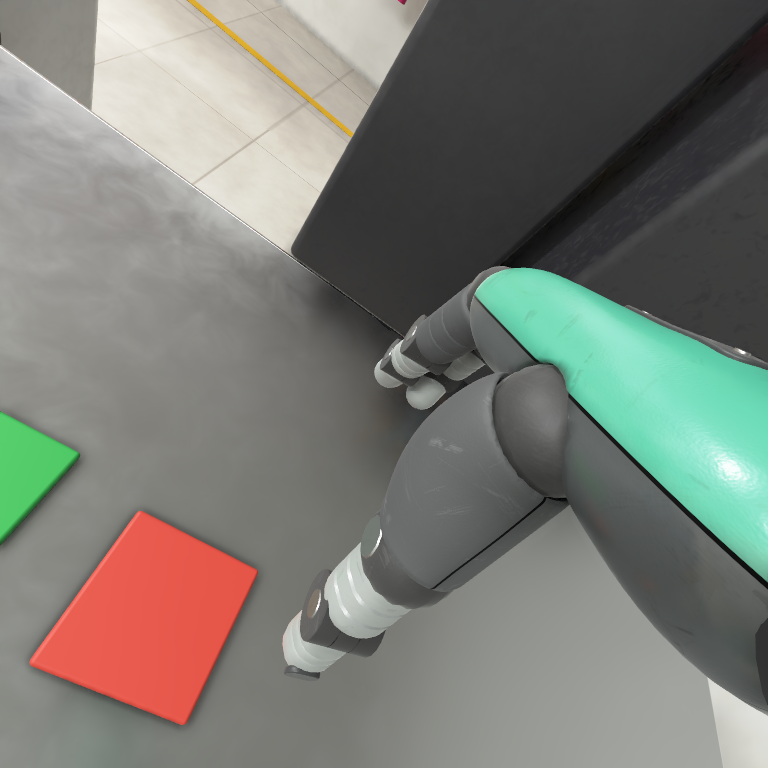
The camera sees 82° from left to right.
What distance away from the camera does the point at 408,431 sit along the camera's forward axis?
2.121ft

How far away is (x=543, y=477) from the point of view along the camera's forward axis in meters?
0.092

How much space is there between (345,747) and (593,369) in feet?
1.594

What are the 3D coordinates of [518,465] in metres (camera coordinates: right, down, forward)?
(0.029, 0.017, 0.094)

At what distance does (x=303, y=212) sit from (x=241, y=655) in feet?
6.596

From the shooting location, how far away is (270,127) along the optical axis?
7.432 ft

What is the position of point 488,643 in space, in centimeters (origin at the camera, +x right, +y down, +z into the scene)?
(13.2, 32.7, 55.3)

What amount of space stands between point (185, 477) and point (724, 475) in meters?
0.472

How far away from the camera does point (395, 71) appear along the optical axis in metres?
1.303

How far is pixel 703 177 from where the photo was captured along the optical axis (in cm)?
104.9

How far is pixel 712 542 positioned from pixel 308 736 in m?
0.473

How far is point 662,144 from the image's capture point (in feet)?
4.315

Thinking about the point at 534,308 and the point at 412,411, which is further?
the point at 412,411

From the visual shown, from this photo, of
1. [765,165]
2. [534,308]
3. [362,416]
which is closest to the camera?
[534,308]

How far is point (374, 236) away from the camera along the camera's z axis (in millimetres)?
1705

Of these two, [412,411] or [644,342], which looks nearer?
[644,342]

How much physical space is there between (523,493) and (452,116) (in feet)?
4.962

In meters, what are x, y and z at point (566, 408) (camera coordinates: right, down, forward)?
(0.037, 0.005, 0.090)

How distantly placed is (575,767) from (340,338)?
0.628m

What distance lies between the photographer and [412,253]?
1711 mm

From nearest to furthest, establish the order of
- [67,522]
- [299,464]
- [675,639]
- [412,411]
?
[675,639]
[67,522]
[299,464]
[412,411]

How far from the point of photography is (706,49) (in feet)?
3.550

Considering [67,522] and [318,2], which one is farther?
[318,2]
